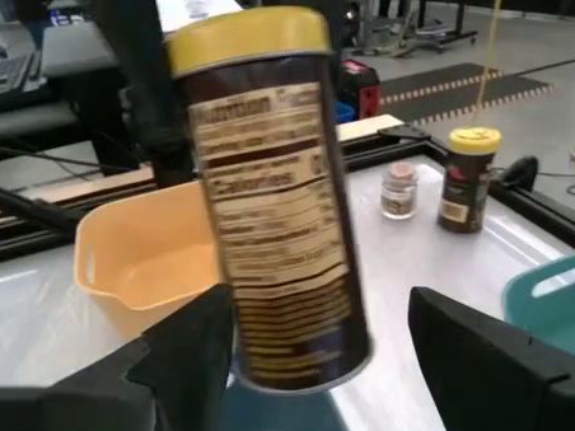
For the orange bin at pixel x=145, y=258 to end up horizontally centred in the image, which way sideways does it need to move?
right
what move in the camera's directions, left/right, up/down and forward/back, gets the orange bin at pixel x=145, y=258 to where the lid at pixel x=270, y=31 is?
right: 14.9 cm; up: 8.0 cm; back: 34.5 cm
